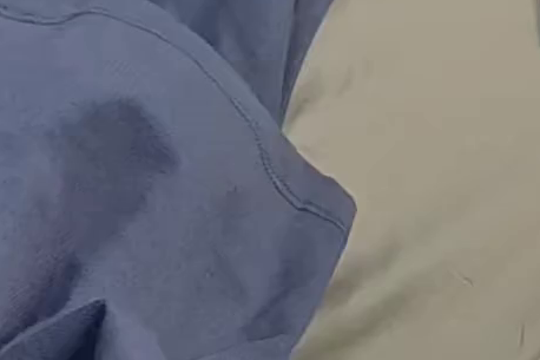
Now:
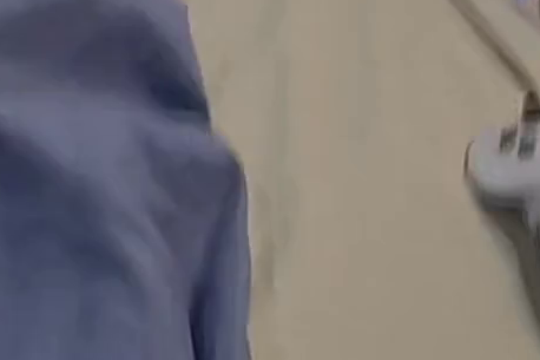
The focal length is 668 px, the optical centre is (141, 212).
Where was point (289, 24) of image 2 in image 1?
out of view
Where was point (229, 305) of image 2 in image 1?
out of view
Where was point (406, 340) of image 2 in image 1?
out of view
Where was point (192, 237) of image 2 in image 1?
out of view
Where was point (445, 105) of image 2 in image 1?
out of view
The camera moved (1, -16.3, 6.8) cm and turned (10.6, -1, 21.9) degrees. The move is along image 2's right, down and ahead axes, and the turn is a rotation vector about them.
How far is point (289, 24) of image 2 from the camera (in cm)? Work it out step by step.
Same point in image 1: out of view, so can't triangulate
Estimated depth ≈ 37.2 cm
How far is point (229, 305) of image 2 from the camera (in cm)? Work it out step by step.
Same point in image 1: out of view, so can't triangulate
Estimated depth ≈ 23.5 cm
